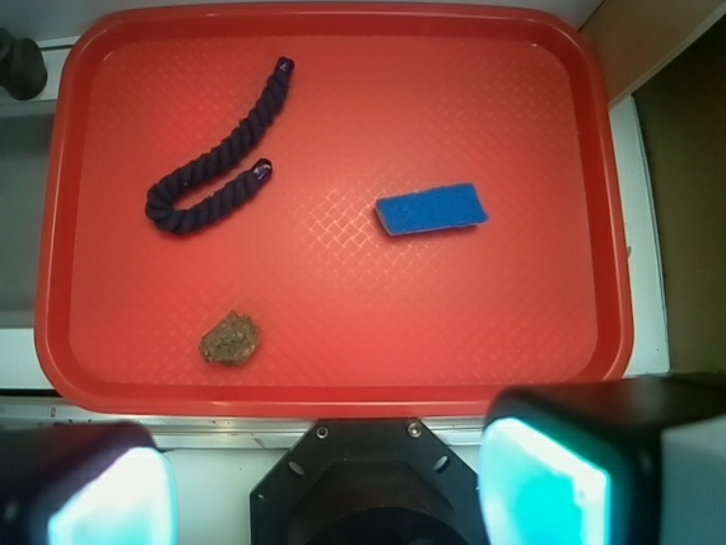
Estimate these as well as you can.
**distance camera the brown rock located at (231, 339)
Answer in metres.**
0.262 m

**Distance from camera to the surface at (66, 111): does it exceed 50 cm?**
no

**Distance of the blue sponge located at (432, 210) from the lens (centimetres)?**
29.3 cm

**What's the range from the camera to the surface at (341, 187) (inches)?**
12.0 in

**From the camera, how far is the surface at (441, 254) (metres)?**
0.305 m

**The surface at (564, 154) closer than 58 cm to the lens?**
yes

